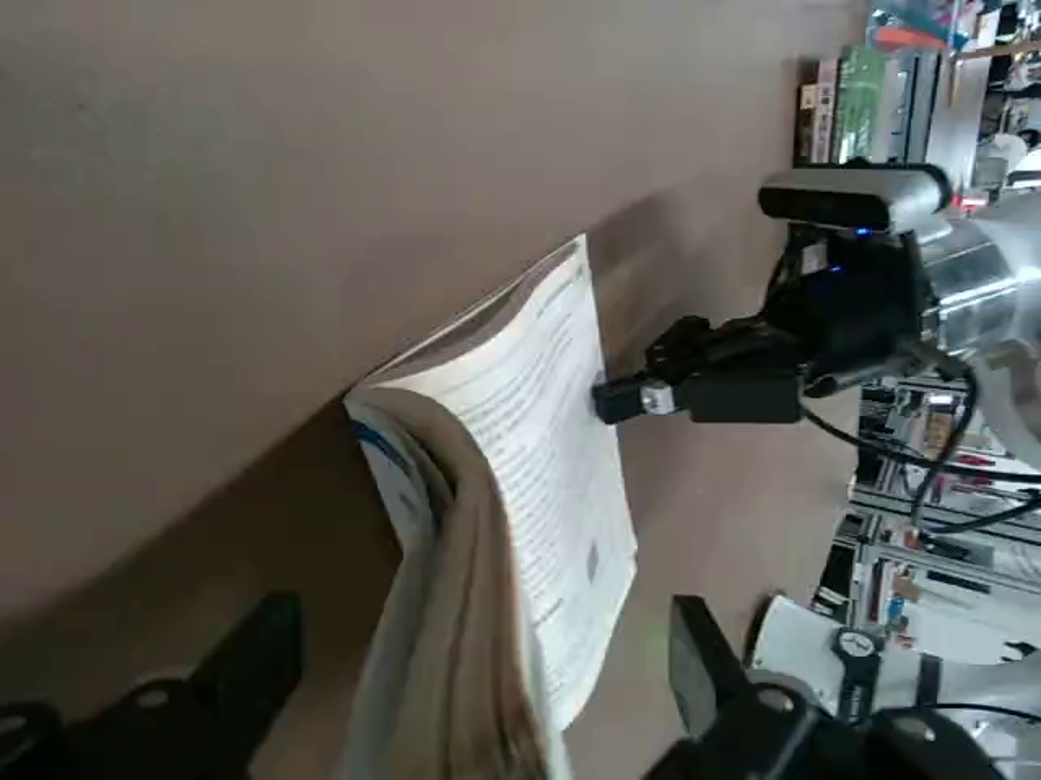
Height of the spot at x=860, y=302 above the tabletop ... 5.0 inches
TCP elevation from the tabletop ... 3.8 inches
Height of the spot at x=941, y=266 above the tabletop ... 6.4 inches
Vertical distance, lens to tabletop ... 7.2 inches
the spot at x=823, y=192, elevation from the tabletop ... 4.1 inches
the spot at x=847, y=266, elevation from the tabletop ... 4.5 inches
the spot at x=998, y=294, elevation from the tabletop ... 7.5 inches
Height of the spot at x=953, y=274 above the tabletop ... 6.6 inches
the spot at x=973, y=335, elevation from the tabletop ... 7.2 inches
